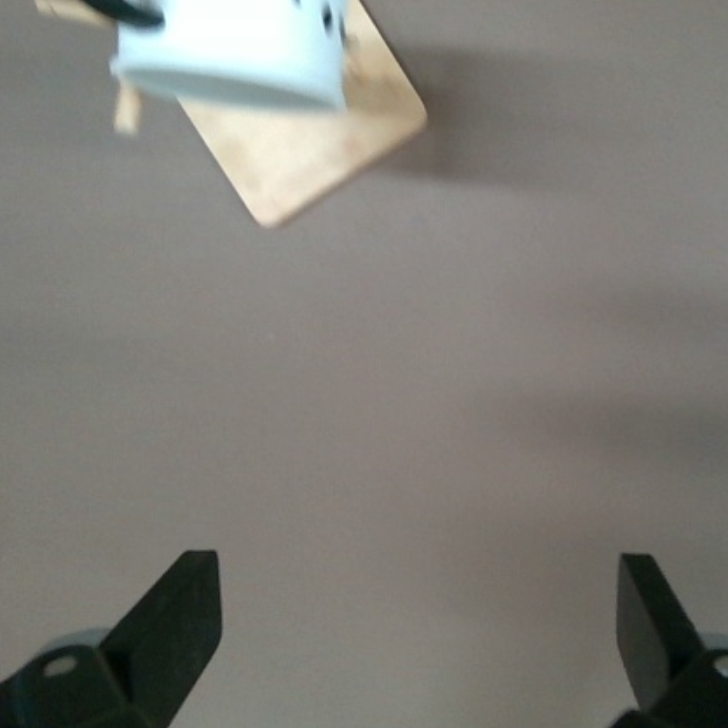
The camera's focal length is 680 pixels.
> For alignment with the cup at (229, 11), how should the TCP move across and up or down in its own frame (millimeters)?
74 mm to the left, then 172 mm up.
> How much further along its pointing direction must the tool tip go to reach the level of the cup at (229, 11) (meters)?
Around 0.096 m.
